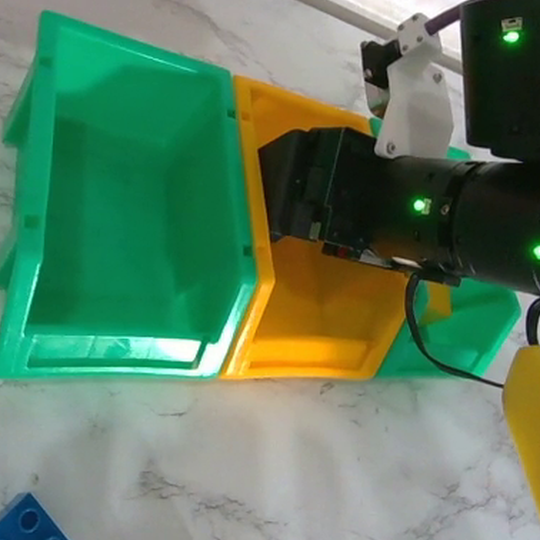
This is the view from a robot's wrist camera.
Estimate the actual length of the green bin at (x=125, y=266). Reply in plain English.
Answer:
About 183 mm, I think.
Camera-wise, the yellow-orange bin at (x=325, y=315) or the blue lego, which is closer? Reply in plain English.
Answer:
the blue lego
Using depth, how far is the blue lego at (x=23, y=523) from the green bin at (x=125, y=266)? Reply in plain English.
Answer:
About 144 mm apart.
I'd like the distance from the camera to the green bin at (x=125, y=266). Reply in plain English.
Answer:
Close to 341 mm.
